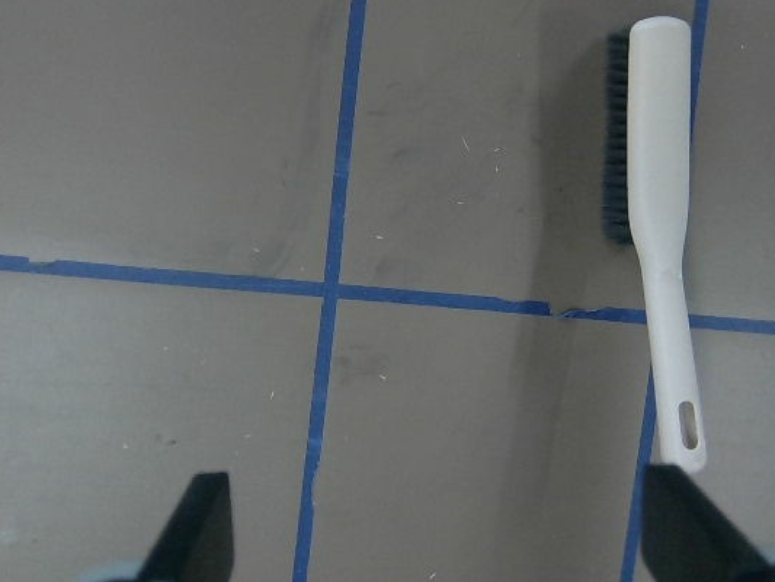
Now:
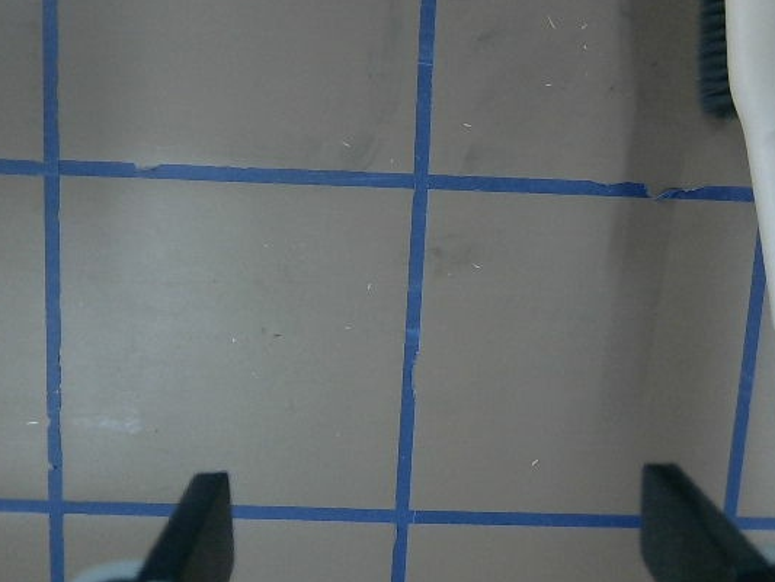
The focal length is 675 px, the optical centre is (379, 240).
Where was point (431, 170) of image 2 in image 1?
[341, 280]
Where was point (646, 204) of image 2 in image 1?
[549, 322]
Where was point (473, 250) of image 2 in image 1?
[379, 361]
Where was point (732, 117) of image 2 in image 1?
[631, 246]
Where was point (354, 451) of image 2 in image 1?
[246, 564]
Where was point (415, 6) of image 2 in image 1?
[333, 118]
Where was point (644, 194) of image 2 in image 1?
[548, 312]
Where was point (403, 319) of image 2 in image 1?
[305, 428]
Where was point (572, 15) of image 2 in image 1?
[485, 137]
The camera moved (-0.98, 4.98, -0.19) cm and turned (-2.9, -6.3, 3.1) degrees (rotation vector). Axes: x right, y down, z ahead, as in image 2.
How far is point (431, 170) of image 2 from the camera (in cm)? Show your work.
Match in image 1: (341, 280)
Lens distortion: small
Without the rotation = (341, 280) rotated by (2.9, 6.3, -3.1) degrees = (417, 246)
Parallax in y = 246 − 170 = 76 px
Pixels from centre = 246 − 240 = 6 px
Depth = (focal length × move down − pixels from centre × move ahead) ÷ parallax = (675 × 4.98 − 6 × (-0.19)) ÷ 76 = (3361.5 − (-1.14)) ÷ 76 = 3362.64 ÷ 76 = 44.2 cm
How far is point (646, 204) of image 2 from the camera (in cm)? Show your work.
Match in image 1: (549, 322)
Lens distortion: small
Without the rotation = (549, 322) rotated by (2.9, 6.3, -3.1) degrees = (633, 278)
Parallax in y = 278 − 204 = 74 px
Pixels from centre = 278 − 240 = 38 px
Depth = (focal length × move down − pixels from centre × move ahead) ÷ parallax = (675 × 4.98 − 38 × (-0.19)) ÷ 74 = (3361.5 − (-7.22)) ÷ 74 = 3368.72 ÷ 74 = 45.5 cm
